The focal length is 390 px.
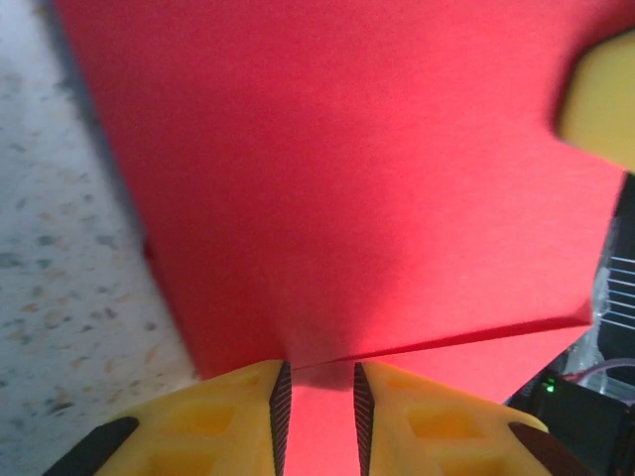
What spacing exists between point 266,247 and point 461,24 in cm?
5.1

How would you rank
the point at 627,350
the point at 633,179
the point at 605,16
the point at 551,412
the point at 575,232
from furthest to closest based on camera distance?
the point at 627,350
the point at 633,179
the point at 551,412
the point at 575,232
the point at 605,16

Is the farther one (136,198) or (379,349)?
(379,349)

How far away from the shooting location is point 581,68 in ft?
0.20

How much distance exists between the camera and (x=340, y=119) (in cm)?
6.7

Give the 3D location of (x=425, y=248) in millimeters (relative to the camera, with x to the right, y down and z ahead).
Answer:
(23, 2, 82)

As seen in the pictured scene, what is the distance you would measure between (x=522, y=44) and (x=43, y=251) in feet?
0.29

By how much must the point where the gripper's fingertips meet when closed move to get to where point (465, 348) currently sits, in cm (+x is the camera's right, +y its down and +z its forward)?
(3.7, -0.6, 0.5)

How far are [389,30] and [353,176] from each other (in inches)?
0.98

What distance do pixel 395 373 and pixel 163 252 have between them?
53 mm

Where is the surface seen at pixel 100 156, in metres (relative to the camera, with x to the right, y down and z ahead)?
(-0.039, -0.015, 0.070)

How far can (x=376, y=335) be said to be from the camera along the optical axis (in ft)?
0.30

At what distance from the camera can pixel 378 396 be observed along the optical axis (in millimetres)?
71

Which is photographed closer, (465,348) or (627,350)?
(465,348)

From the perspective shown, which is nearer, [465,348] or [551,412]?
[465,348]

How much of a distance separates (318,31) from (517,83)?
3.5cm

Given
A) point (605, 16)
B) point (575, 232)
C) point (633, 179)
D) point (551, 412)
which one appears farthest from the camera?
point (633, 179)

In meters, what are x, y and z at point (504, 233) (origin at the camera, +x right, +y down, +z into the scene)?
(0.040, -0.001, 0.083)

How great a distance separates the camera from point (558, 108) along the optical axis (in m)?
0.07

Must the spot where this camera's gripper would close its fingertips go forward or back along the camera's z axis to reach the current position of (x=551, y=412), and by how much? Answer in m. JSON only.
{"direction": "forward", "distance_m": 0.223}

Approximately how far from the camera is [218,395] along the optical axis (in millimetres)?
71

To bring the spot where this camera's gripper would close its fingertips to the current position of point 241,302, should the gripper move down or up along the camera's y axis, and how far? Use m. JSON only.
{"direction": "up", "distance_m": 0.021}

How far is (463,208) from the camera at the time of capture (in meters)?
0.08

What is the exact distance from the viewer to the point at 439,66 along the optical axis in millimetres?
65

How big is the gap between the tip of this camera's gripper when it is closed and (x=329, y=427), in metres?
0.02

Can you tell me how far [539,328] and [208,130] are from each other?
92 millimetres

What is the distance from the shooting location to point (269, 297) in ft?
0.27
